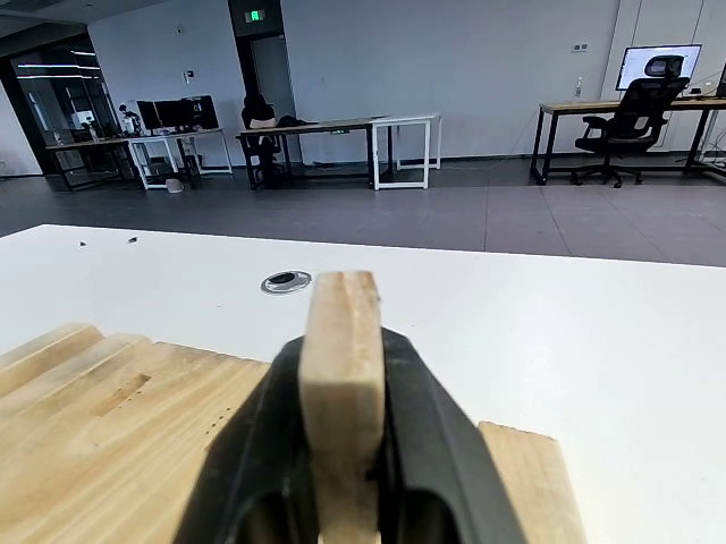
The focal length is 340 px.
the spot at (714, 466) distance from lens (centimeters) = 16.0
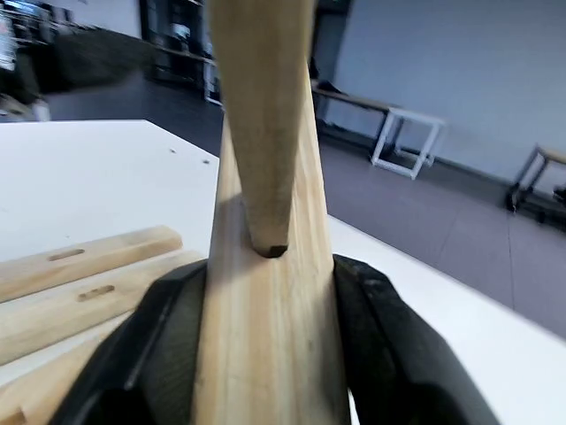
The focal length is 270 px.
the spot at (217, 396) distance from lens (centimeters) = 6.8
